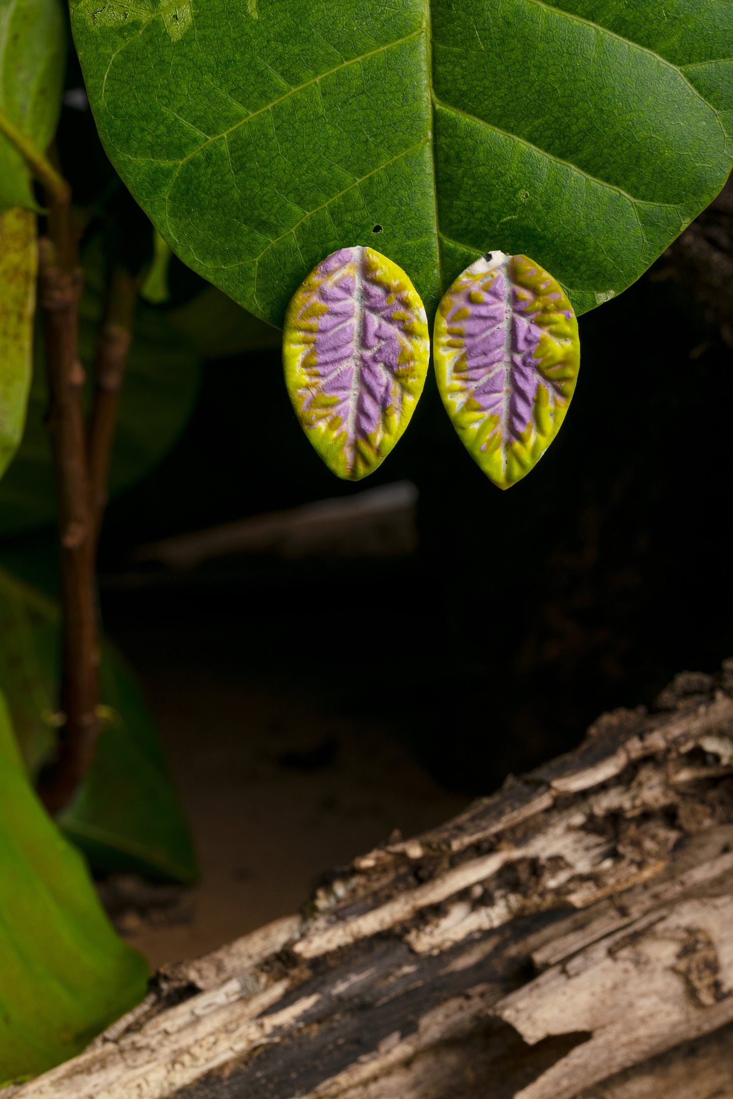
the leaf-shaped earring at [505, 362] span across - 0.017 metres
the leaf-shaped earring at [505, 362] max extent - 0.028 metres
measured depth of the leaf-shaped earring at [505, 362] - 0.143 metres
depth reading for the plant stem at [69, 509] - 0.227 metres
